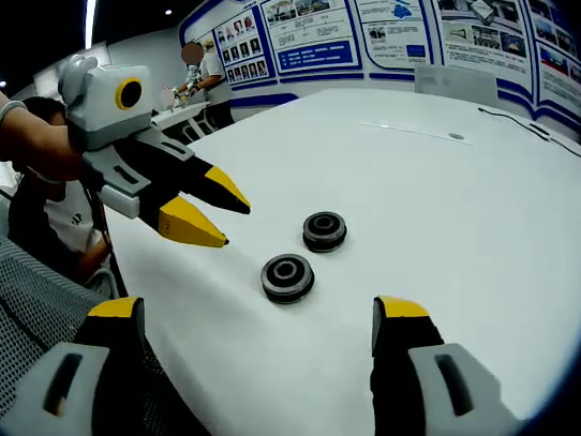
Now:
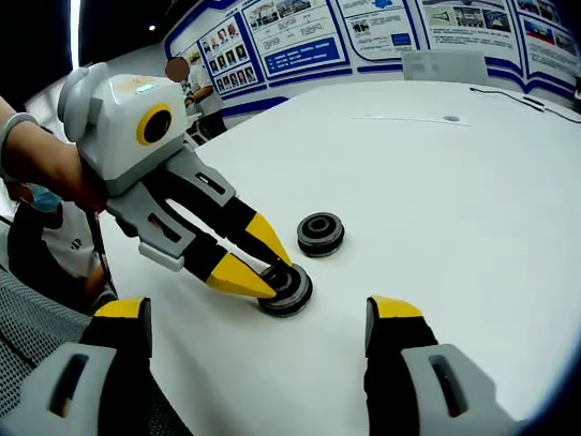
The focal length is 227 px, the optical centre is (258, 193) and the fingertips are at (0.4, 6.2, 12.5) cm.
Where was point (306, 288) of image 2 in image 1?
[309, 280]
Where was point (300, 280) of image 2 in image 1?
[304, 271]
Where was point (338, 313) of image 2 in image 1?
[339, 306]
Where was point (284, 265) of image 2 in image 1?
[290, 256]
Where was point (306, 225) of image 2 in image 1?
[311, 222]
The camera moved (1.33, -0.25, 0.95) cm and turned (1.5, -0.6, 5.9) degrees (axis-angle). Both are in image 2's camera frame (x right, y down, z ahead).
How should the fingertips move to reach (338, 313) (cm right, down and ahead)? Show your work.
Same point in image 1: (339, 306)
Lens distortion: too large to triangulate
Depth by eye ~ 13.8 cm
Right of the camera ~ 5.7 cm
Down from the camera ~ 8.5 cm
Offset = (right, down, depth) - fingertips = (5.7, 8.5, 13.8) - (0.4, 6.2, 12.5) = (5.3, 2.3, 1.3) cm
Is that point where the fingertips would close? no
